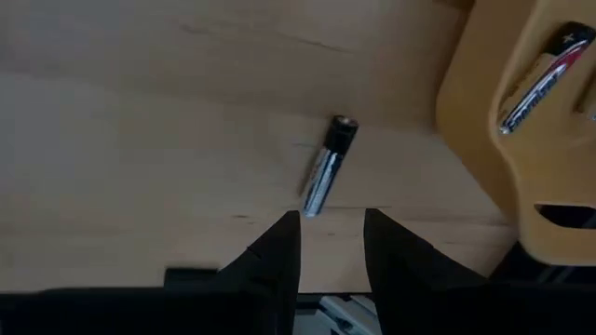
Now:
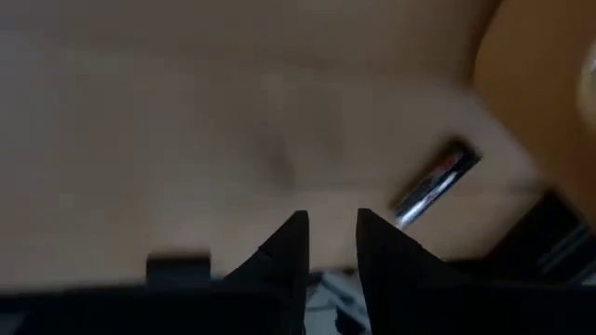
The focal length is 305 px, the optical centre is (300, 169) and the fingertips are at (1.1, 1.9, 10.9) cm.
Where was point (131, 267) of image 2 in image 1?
[147, 279]
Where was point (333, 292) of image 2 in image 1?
[329, 317]
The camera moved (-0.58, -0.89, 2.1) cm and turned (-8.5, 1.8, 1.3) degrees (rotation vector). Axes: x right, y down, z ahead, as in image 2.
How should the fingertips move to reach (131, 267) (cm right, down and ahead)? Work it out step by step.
Same point in image 1: (147, 279)
Lens distortion: small
Corrected for the turn = (147, 279) rotated by (8.5, -1.8, -1.3) degrees = (144, 235)
Shift in y = 235 − 267 = -32 px
Pixels from centre = 235 − 169 = 66 px
Depth = (focal length × move down − pixels from centre × move ahead) / shift = (305 × (-0.89) − 66 × 2.1) / (-32) = (-271.45 − 138.6) / (-32) = -410.05 / (-32) = 12.8 cm
Right of the camera = (x − centre x) × depth / focal length = (131 − 300) × 12.8 / 305 = -7.1 cm
Down from the camera = (y − centre y) × depth / focal length = (267 − 169) × 12.8 / 305 = 4.1 cm
Offset = (right, down, depth) − fingertips = (-7.1, 4.1, 12.8) − (1.1, 1.9, 10.9) = (-8.2, 2.2, 1.9) cm
Is that point where the fingertips would close? no
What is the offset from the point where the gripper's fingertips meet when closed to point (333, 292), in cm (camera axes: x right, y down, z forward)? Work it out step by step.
Same point in image 1: (329, 317)
Lens distortion: small
Corrected for the turn = (329, 317) rotated by (8.5, -1.8, -1.3) degrees = (321, 264)
Shift in y = 264 − 292 = -28 px
Pixels from centre = 264 − 169 = 95 px
Depth = (focal length × move down − pixels from centre × move ahead) / shift = (305 × (-0.89) − 95 × 2.1) / (-28) = (-271.45 − 199.5) / (-28) = -470.95 / (-28) = 16.8 cm
Right of the camera = (x − centre x) × depth / focal length = (333 − 300) × 16.8 / 305 = 1.8 cm
Down from the camera = (y − centre y) × depth / focal length = (292 − 169) × 16.8 / 305 = 6.8 cm
Offset = (right, down, depth) − fingertips = (1.8, 6.8, 16.8) − (1.1, 1.9, 10.9) = (0.7, 4.9, 5.9) cm
Is that point where the fingertips would close? no
